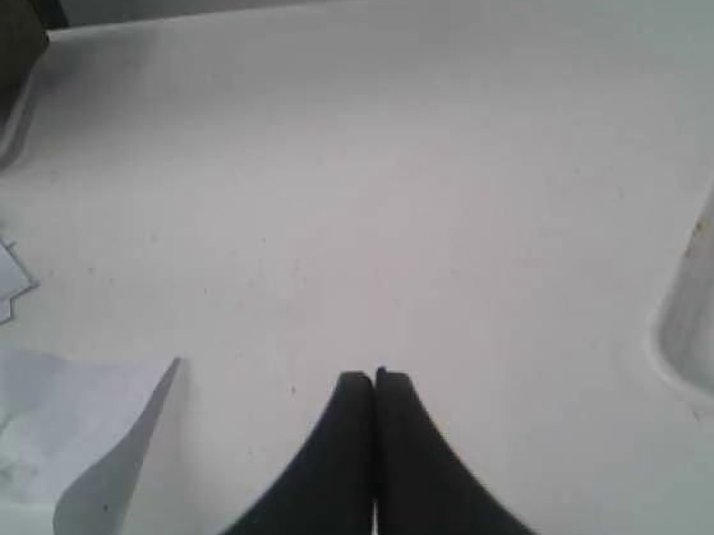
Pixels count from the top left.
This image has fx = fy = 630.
How far is the point at x=620, y=102 from me, looking through this camera? Use mm. Return JSON.
=> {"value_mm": 461}
What's the z-distance of the point at x=115, y=391 from the camera? Use mm. Return JSON.
=> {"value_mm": 308}
The point at x=377, y=92 and the point at x=253, y=282: which of them is farther from the lens? Return JSON.
=> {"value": "point at x=377, y=92"}
